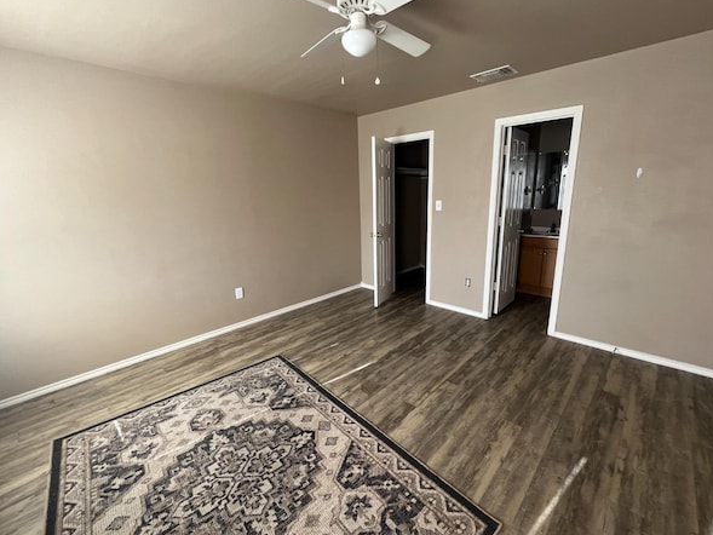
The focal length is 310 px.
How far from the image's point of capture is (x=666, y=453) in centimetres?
176

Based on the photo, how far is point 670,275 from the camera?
8.08ft

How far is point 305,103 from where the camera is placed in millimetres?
3817

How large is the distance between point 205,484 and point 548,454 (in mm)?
1947

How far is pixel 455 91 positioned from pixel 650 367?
3.24 metres

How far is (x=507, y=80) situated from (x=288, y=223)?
9.35 ft

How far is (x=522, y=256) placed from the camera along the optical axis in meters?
4.34

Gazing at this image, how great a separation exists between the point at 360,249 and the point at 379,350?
87.1 inches

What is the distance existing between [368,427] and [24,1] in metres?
3.14

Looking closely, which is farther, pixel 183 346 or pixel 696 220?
pixel 183 346

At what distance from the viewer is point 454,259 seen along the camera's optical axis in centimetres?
385

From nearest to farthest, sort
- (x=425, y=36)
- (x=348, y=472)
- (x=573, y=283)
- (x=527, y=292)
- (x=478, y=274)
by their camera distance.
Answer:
(x=348, y=472), (x=425, y=36), (x=573, y=283), (x=478, y=274), (x=527, y=292)

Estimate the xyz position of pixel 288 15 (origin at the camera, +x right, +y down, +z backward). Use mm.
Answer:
(-398, -1505, -1850)

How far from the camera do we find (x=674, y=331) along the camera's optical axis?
8.22 ft

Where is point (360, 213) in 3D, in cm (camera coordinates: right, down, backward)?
(7, -84, -482)

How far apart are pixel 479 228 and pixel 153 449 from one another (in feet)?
11.5

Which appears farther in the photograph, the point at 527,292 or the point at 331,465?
the point at 527,292

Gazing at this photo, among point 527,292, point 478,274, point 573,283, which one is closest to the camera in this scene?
point 573,283

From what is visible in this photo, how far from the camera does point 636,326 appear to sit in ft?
8.81

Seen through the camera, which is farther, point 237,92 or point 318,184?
point 318,184

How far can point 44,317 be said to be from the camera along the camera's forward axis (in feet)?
8.39

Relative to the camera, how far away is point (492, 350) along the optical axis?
9.74ft

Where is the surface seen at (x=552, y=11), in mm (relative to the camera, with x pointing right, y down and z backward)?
(1193, -1553, -1818)
